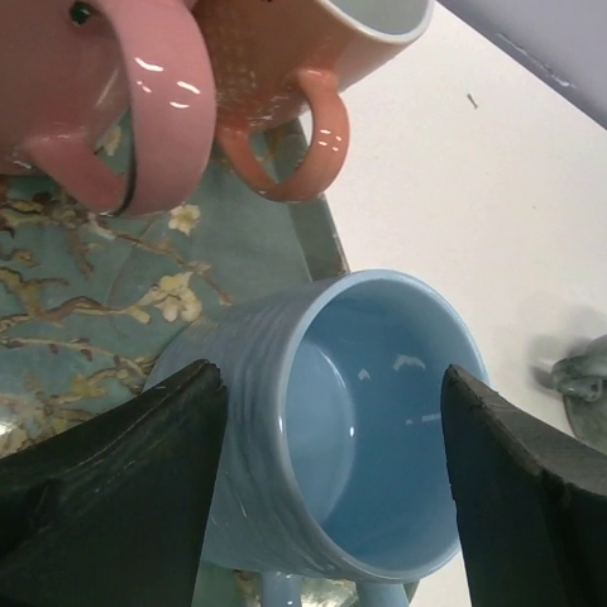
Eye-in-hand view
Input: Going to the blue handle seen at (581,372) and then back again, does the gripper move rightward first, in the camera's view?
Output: yes
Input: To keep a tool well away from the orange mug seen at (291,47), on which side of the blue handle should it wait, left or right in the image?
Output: right
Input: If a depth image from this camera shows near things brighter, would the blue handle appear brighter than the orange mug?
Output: no
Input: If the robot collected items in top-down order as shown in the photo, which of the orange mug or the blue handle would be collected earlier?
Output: the orange mug
